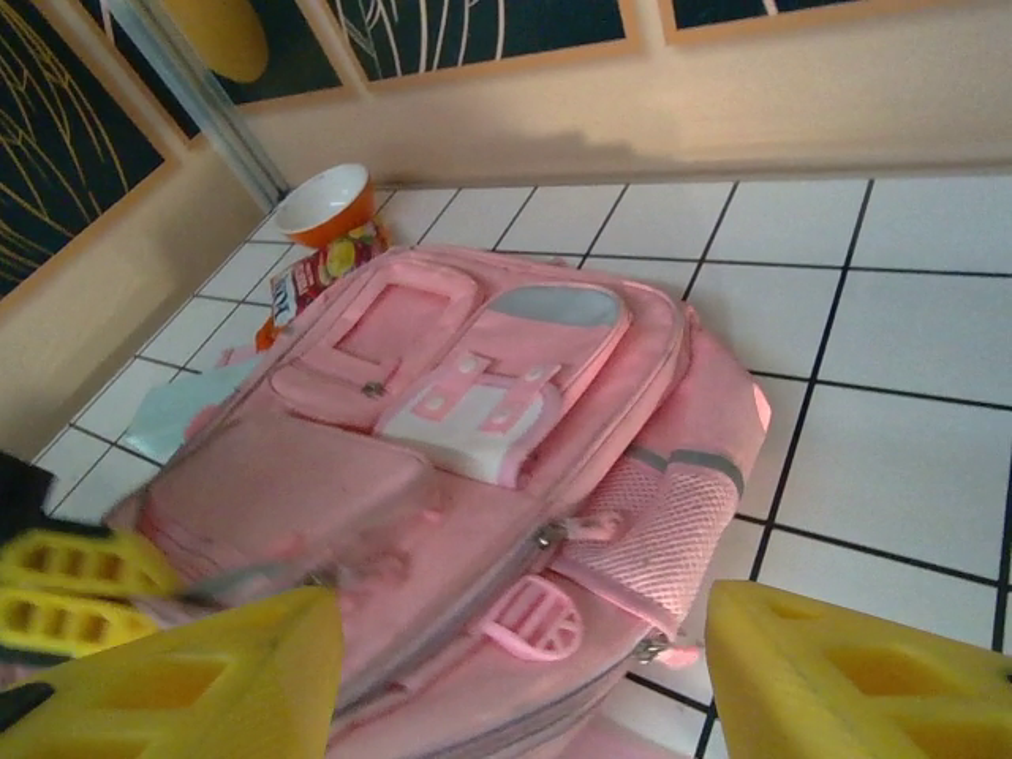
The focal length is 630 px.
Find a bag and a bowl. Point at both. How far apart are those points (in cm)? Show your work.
Bag: pixel (422, 438), depth ≈ 36.7 cm
Bowl: pixel (332, 204), depth ≈ 70.5 cm
Gap across the image ≈ 27.8 cm
Depth gap = 70.5 − 36.7 = 33.8 cm
Total distance = √(gap across the image² + depth gap²) = √(27.8² + 33.8²) = 43.8 cm
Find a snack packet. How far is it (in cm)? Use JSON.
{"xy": [313, 272], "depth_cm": 62.0}
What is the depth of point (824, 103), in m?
0.473
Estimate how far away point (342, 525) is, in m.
0.301
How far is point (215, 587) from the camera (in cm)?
26.4
